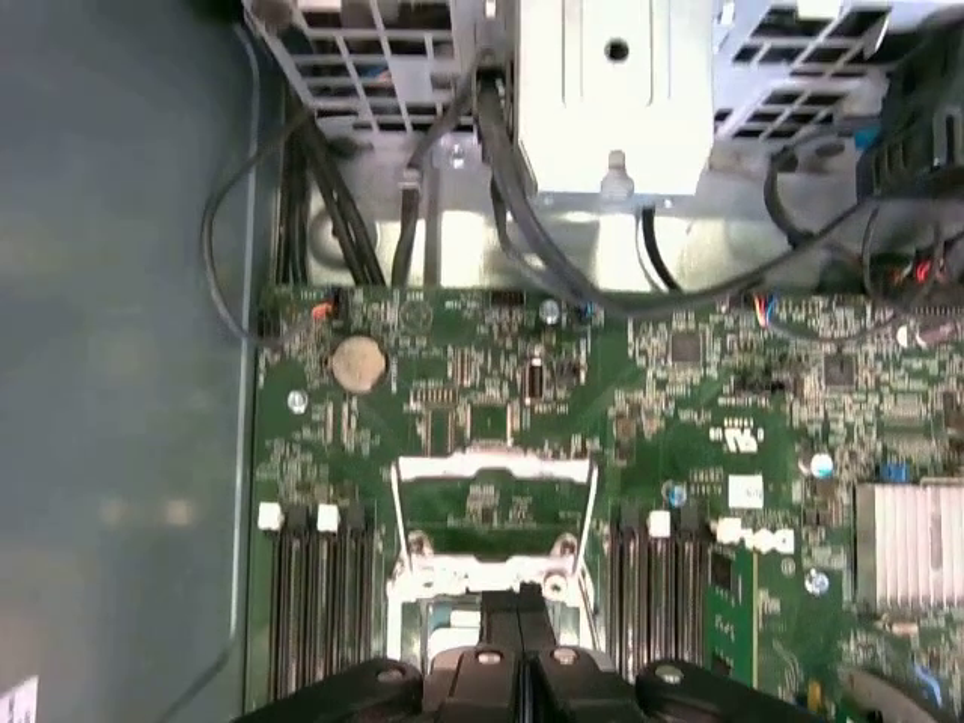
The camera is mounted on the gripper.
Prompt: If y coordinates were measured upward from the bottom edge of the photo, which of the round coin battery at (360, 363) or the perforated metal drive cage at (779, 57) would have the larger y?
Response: the perforated metal drive cage

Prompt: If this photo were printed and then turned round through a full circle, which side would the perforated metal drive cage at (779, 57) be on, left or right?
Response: right

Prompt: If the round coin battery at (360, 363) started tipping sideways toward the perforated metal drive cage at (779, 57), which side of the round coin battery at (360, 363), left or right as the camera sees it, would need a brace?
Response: right

